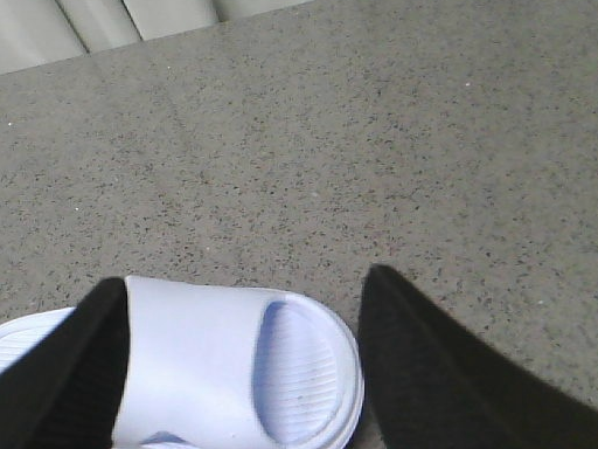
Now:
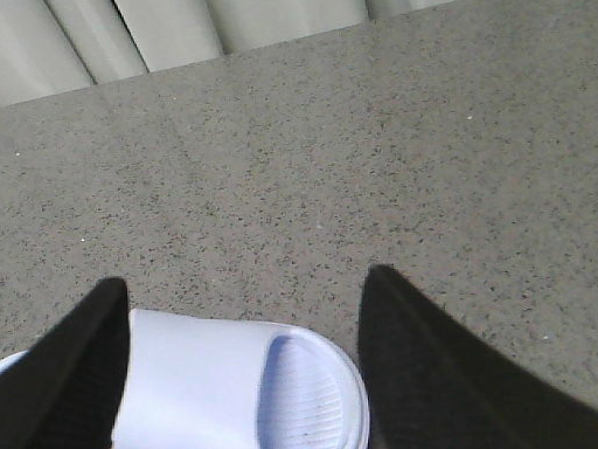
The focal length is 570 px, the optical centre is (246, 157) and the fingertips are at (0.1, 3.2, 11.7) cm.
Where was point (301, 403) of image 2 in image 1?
[295, 367]
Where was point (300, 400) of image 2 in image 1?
[295, 364]
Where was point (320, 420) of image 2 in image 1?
[315, 383]
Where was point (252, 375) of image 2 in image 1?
[247, 342]
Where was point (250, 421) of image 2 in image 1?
[245, 385]
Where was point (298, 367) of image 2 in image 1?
[293, 332]
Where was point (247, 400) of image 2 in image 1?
[241, 365]
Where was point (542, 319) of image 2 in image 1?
[538, 284]
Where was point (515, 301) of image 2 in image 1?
[511, 266]
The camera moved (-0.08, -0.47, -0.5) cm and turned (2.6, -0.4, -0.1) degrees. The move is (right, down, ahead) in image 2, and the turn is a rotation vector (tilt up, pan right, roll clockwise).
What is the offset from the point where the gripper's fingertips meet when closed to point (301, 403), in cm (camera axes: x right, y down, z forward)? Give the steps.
Match in image 1: (295, 367)
Lens distortion: small
With the camera's turn undone = (295, 367) rotated by (-2.6, 0.4, 0.1) degrees = (300, 397)
Parallax in y = 397 - 403 = -6 px, too small to triangulate
Estimated depth: about 29.3 cm
Right of the camera = (x - centre x) * depth / focal length = (301 - 246) * 29.3 / 570 = 2.8 cm
Down from the camera = (y - centre y) * depth / focal length = (403 - 157) * 29.3 / 570 = 12.6 cm
From the fingertips = (right, down, depth) - fingertips = (2.8, 12.6, 29.3) - (0.1, 3.2, 11.7) = (2.7, 9.4, 17.6) cm
Between the fingers? no
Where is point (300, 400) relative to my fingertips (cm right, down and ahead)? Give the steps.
Match in image 1: (295, 364)
Lens distortion: small
With the camera's turn undone = (295, 364) rotated by (-2.6, 0.4, 0.1) degrees = (300, 394)
Parallax in y = 394 - 400 = -6 px, too small to triangulate
Estimated depth: about 29.4 cm
Right of the camera = (x - centre x) * depth / focal length = (300 - 246) * 29.4 / 570 = 2.8 cm
Down from the camera = (y - centre y) * depth / focal length = (400 - 157) * 29.4 / 570 = 12.5 cm
From the fingertips = (right, down, depth) - fingertips = (2.8, 12.5, 29.4) - (0.1, 3.2, 11.7) = (2.7, 9.3, 17.7) cm
Between the fingers? no
